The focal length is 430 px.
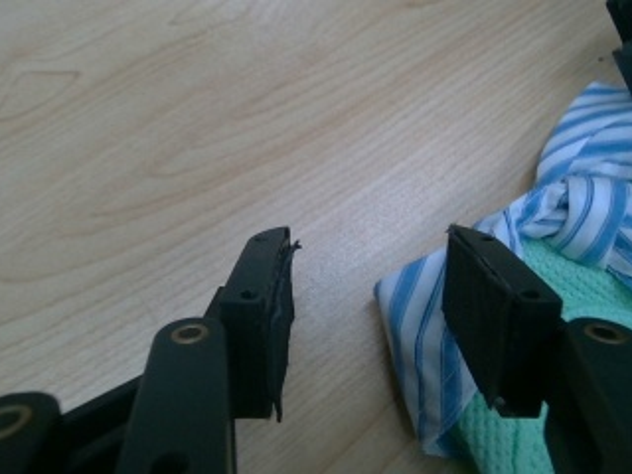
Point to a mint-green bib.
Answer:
(569, 279)

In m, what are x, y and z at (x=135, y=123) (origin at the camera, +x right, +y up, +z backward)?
(-0.061, 0.039, -0.146)

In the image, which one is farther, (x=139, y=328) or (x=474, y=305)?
(x=139, y=328)

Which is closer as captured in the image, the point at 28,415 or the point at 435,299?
the point at 28,415

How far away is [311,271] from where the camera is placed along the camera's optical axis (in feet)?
0.437

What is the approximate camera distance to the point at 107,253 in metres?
0.132

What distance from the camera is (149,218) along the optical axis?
13.6 centimetres

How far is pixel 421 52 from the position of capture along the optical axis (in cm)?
16.2

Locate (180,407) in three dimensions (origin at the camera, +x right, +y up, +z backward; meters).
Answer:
(-0.017, -0.022, -0.055)

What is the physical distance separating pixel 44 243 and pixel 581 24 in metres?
0.214

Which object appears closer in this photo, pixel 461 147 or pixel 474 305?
pixel 474 305

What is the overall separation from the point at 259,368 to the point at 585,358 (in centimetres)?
5.1

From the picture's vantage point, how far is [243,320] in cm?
7.4

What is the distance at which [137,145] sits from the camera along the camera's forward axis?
144 millimetres

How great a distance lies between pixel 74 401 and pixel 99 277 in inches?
1.38

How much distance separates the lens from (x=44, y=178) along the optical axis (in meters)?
0.138

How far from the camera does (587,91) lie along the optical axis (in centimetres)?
15.1

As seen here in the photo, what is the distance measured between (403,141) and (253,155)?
0.171ft
